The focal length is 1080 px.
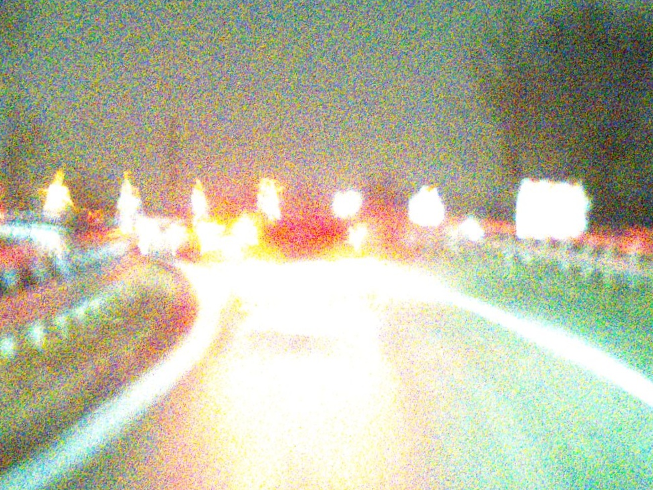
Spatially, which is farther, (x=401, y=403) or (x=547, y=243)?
(x=547, y=243)

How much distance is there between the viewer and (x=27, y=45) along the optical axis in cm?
3018

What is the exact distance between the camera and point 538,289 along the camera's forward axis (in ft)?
91.0

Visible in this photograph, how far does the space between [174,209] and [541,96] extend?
31.9m

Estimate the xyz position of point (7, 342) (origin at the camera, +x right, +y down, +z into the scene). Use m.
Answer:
(-3.34, 0.97, 11.89)

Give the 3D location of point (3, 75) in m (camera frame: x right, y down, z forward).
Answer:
(-8.62, -4.35, 30.13)

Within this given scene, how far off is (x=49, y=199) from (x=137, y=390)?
60.7m

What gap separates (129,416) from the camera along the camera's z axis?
8955 millimetres

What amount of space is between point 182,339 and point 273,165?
35161 mm

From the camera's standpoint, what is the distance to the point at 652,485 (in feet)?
20.1

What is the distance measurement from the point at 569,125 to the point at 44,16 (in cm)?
1444

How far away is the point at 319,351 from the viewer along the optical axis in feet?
40.3

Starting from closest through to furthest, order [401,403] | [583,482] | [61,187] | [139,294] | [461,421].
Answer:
[583,482]
[461,421]
[401,403]
[139,294]
[61,187]

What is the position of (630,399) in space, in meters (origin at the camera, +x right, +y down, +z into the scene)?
(2.66, 1.30, 9.24)

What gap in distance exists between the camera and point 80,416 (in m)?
8.89

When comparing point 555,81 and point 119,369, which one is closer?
point 119,369

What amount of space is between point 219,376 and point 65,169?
5997 cm

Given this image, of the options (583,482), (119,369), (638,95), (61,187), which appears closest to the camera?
(583,482)

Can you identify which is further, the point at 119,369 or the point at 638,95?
the point at 638,95

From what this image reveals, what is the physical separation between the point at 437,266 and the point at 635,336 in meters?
21.4

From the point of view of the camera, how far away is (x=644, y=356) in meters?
11.8

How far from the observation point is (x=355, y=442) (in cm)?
753

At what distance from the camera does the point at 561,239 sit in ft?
90.8
